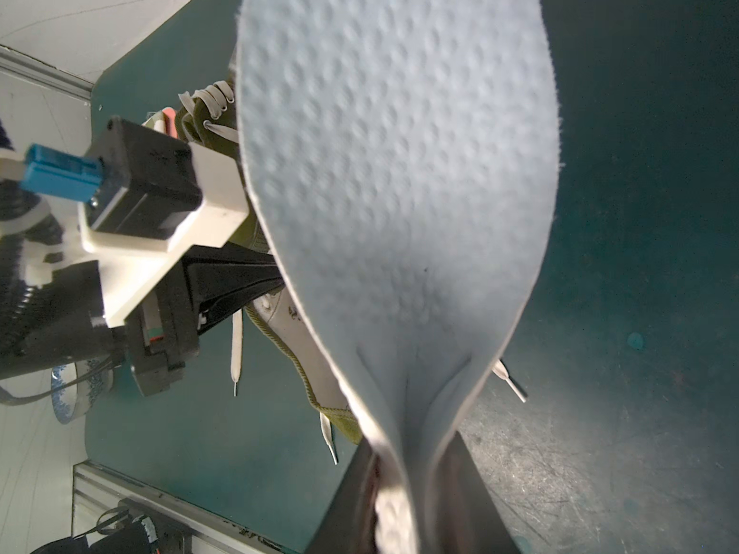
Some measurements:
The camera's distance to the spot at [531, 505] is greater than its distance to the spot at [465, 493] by 6.6 inches.
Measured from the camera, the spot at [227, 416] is 17.6 inches away.
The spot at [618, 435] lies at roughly 8.2 inches from the camera.
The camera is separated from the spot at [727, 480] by 7.0 inches.
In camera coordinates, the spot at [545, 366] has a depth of 9.3 inches.
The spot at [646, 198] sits 8.2 inches from the camera.
